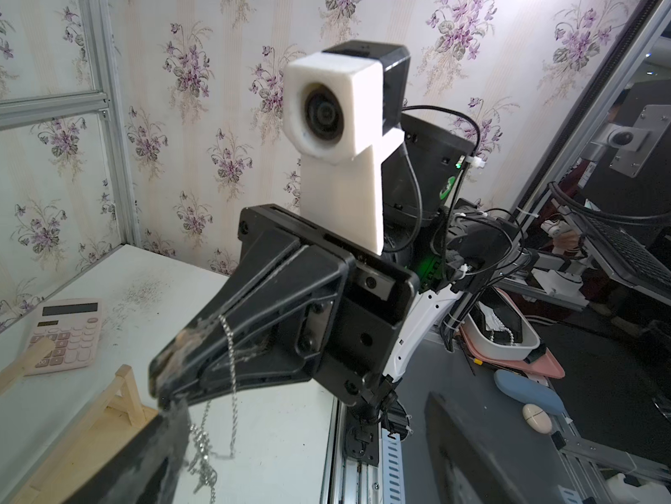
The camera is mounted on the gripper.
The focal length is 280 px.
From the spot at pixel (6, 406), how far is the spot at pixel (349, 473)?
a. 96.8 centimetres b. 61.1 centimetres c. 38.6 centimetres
b. 61.1 centimetres
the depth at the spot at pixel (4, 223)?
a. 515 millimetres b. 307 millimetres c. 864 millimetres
a. 515 millimetres
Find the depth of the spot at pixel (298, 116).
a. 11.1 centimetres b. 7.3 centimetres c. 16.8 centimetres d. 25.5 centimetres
a. 11.1 centimetres
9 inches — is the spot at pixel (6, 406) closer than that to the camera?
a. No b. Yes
a. No
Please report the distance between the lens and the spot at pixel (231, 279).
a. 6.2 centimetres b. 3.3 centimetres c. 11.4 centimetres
c. 11.4 centimetres
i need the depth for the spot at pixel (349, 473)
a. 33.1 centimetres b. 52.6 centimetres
b. 52.6 centimetres
